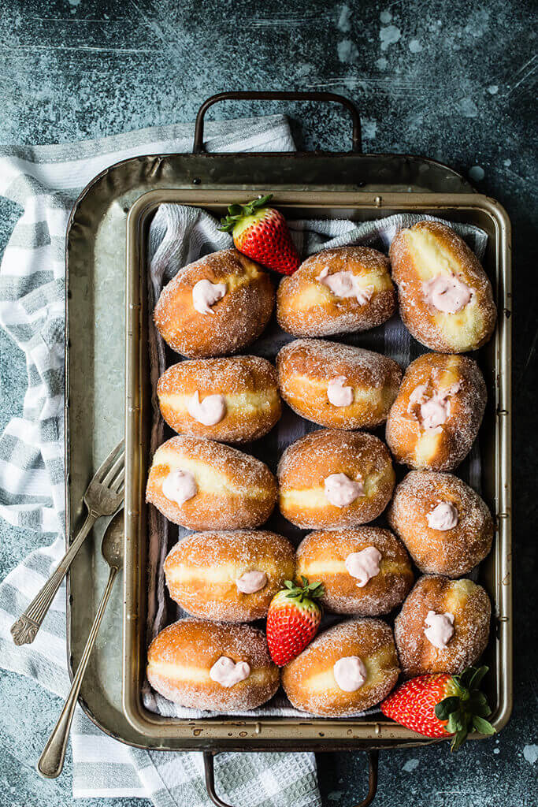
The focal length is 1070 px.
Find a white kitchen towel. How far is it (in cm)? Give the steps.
Pixel: (389, 337)
Endpoints: (167, 712), (304, 221)
Span in the image = √((304 − 167)² + (712 − 221)²) = 510 px
Real span ≈ 34.5 cm
Distance = focal length × real span ÷ span in the image = 1070 × 34.5 ÷ 510 = 72.4 cm
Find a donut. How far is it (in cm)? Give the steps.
Pixel: (441, 289)
Endpoints: (413, 224), (470, 348)
Span in the image = √((470 − 413)² + (348 − 224)²) = 136 px
Real span ≈ 8.8 cm
Distance = focal length × real span ÷ span in the image = 1070 × 8.8 ÷ 136 = 69.2 cm
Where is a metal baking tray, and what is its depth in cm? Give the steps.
Pixel: (109, 403)
Endpoints: (210, 771), (288, 98)
Span in the image = √((288 − 210)² + (771 − 98)²) = 678 px
Real span ≈ 48.0 cm
Distance = focal length × real span ÷ span in the image = 1070 × 48.0 ÷ 678 = 75.8 cm
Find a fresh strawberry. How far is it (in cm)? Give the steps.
Pixel: (442, 705)
Endpoints: (380, 704), (489, 707)
Span in the image = √((489 − 380)² + (707 − 704)²) = 109 px
Real span ≈ 6.8 cm
Distance = focal length × real span ÷ span in the image = 1070 × 6.8 ÷ 109 = 66.8 cm
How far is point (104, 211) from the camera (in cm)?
76.8
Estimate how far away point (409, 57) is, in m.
0.799
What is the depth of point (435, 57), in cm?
80.0
